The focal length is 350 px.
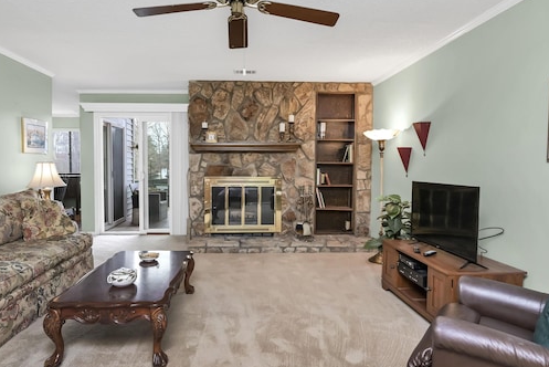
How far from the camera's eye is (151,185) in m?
6.15

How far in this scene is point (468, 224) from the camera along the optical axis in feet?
8.53

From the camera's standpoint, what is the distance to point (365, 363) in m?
2.19

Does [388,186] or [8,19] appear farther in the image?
[388,186]

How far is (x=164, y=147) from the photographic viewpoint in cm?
603

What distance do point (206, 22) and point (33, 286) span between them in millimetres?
2538

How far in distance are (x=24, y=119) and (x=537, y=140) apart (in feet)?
16.6

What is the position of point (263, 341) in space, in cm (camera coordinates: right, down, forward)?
(-8, 109, 243)

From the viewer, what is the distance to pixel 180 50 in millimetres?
3770

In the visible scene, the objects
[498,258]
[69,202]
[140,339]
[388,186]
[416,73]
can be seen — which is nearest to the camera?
[140,339]

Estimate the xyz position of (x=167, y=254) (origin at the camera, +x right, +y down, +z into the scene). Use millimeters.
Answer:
(-987, 655, 3191)

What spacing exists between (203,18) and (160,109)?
3.16m

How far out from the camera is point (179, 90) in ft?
18.9

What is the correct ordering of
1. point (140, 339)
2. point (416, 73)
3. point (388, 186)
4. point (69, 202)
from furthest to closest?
1. point (69, 202)
2. point (388, 186)
3. point (416, 73)
4. point (140, 339)

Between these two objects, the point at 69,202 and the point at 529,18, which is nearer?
the point at 529,18

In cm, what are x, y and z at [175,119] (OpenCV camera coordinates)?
(-167, -106, 584)

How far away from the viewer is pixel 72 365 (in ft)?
6.81

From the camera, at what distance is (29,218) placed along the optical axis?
3.30 meters

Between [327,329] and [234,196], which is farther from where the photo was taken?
[234,196]

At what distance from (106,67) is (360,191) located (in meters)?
3.93

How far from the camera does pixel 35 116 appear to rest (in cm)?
436

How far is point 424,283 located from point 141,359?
219 cm

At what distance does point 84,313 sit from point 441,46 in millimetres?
3846
